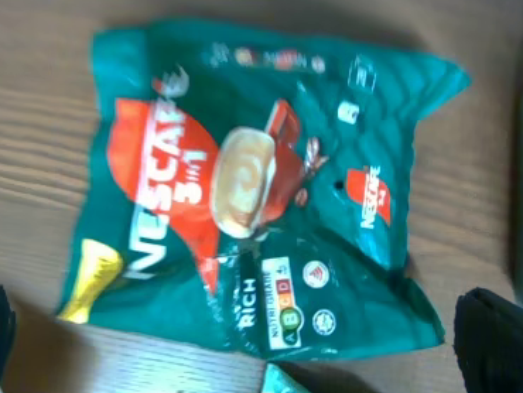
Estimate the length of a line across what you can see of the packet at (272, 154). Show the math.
Actual span: about 17.8 cm
Edge pixels: (247, 353), (288, 36)
Span in pixels = sqrt((288 - 247)^2 + (353 - 36)^2) = 320 px
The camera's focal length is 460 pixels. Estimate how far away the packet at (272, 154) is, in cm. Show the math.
Distance = focal length * actual span / span in pixels = 460 * 17.8 / 320 = 25.6 cm
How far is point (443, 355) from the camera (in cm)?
31.8
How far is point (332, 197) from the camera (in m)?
0.281
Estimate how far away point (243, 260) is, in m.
0.240
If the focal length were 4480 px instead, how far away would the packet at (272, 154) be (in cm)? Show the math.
Distance = focal length * actual span / span in pixels = 4480 * 17.8 / 320 = 249.2 cm
